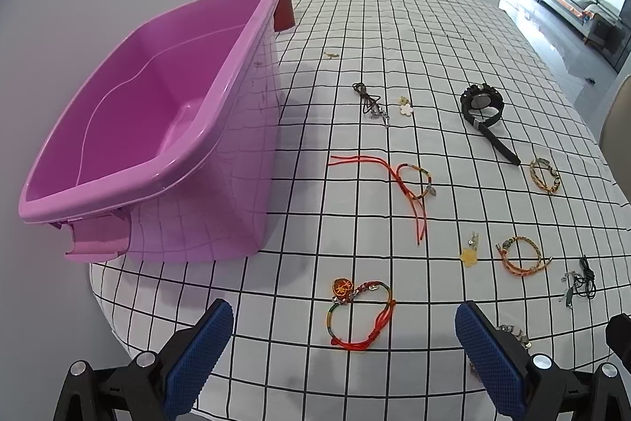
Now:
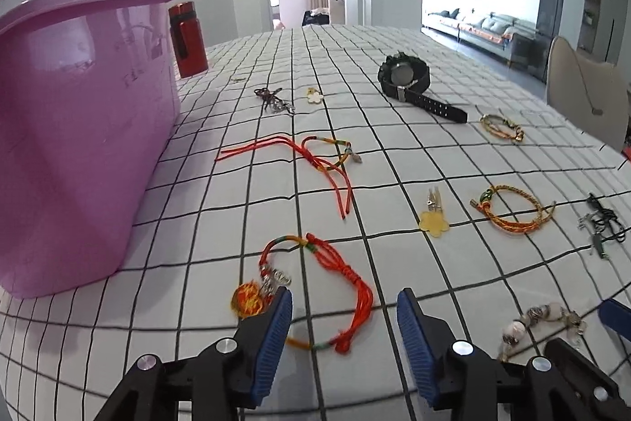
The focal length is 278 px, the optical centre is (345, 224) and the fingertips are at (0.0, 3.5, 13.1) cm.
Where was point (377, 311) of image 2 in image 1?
[425, 305]
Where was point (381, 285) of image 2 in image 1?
[430, 291]
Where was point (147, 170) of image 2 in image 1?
[270, 165]
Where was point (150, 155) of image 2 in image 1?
[271, 151]
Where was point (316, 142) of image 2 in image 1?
[406, 168]
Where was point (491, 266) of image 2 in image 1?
[492, 292]
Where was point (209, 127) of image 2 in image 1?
[314, 121]
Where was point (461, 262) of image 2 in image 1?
[476, 286]
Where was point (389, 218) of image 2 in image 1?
[444, 248]
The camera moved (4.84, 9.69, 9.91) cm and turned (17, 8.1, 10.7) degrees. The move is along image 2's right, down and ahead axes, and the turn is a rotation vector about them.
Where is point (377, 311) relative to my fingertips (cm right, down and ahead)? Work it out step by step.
Same point in image 1: (425, 305)
Lens distortion: small
With the camera's turn undone = (425, 305) rotated by (-17, -8.1, -10.7) degrees = (415, 385)
Parallax in y = 385 - 311 = 74 px
Pixels from centre = 385 - 224 = 161 px
Depth = (focal length * move down - pixels from centre * move ahead) / parallax = (278 * 9.69 - 161 * 9.91) / 74 = (2693.82 - 1595.51) / 74 = 1098.31 / 74 = 14.8 cm
Right of the camera ≈ 1.8 cm
Down from the camera ≈ 4.8 cm
From the fingertips = (right, down, depth) - fingertips = (1.8, 4.8, 14.8) - (0.0, 3.5, 13.1) = (1.8, 1.3, 1.7) cm
Would the fingertips close on that exact spot? maybe
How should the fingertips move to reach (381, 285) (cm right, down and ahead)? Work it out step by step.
Same point in image 1: (430, 291)
Lens distortion: small
With the camera's turn undone = (430, 291) rotated by (-17, -8.1, -10.7) degrees = (415, 367)
Parallax in y = 367 - 285 = 82 px
Pixels from centre = 367 - 224 = 143 px
Depth = (focal length * move down - pixels from centre * move ahead) / parallax = (278 * 9.69 - 143 * 9.91) / 82 = (2693.82 - 1417.13) / 82 = 1276.69 / 82 = 15.6 cm
Right of the camera = (x - centre x) * depth / focal length = (381 - 345) * 15.6 / 278 = 2.0 cm
Down from the camera = (y - centre y) * depth / focal length = (285 - 224) * 15.6 / 278 = 3.4 cm
From the fingertips = (right, down, depth) - fingertips = (2.0, 3.4, 15.6) - (0.0, 3.5, 13.1) = (2.0, -0.1, 2.5) cm
Would the fingertips close on that exact spot? no
